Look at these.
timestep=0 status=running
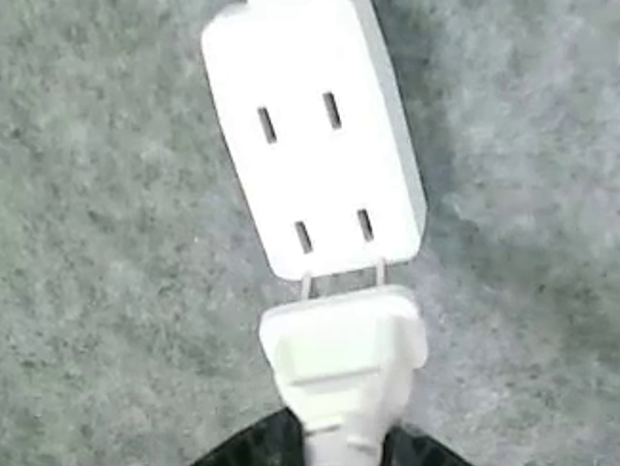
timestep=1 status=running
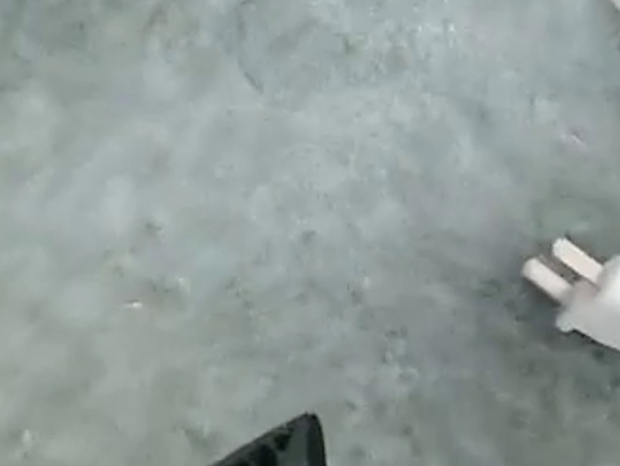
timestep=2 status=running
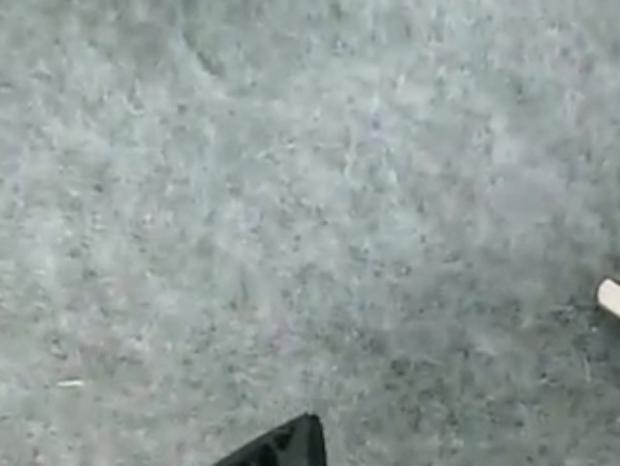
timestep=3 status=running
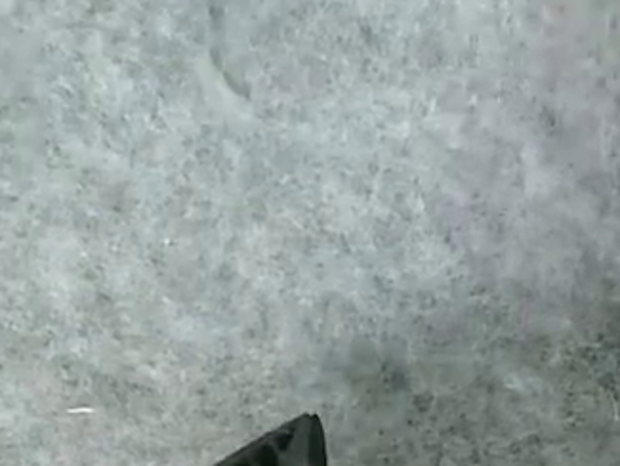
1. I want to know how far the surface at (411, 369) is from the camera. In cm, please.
16.1 centimeters
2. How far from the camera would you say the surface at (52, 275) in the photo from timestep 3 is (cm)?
15.5 centimeters
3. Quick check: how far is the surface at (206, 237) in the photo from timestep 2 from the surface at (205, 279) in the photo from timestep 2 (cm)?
0.8 centimeters
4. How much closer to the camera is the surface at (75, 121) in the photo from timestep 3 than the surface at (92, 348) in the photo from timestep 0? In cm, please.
5.7 centimeters
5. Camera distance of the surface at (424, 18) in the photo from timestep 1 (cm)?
22.6 centimeters
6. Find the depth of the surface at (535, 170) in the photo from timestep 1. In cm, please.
22.9 centimeters
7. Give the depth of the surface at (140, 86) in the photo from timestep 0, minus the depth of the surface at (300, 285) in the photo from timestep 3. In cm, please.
2.5 centimeters
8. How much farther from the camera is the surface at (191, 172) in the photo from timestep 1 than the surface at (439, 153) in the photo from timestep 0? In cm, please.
3.2 centimeters
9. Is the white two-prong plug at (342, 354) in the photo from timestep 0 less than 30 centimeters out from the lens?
yes
